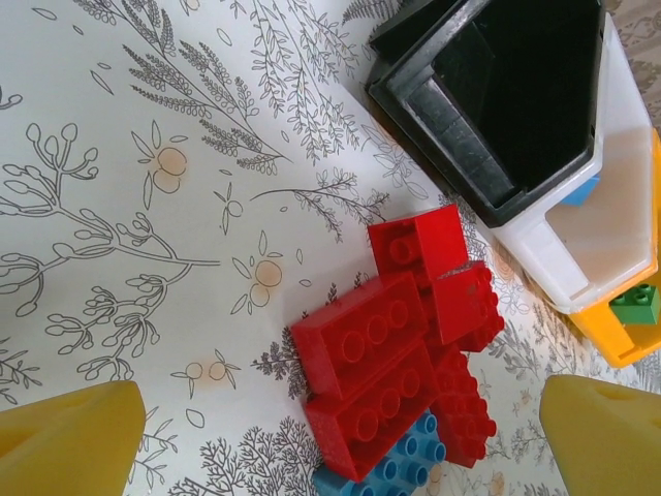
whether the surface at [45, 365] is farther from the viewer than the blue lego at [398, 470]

no

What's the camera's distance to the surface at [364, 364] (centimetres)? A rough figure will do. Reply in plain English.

Looks like 17cm.

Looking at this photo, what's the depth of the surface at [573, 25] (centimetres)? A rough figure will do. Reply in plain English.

I'd estimate 28cm.

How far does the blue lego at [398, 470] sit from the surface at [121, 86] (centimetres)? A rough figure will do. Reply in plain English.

They're about 19cm apart.

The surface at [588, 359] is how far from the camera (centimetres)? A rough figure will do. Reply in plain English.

Estimated at 40cm.

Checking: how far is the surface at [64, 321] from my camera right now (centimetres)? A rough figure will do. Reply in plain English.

Estimated at 12cm.

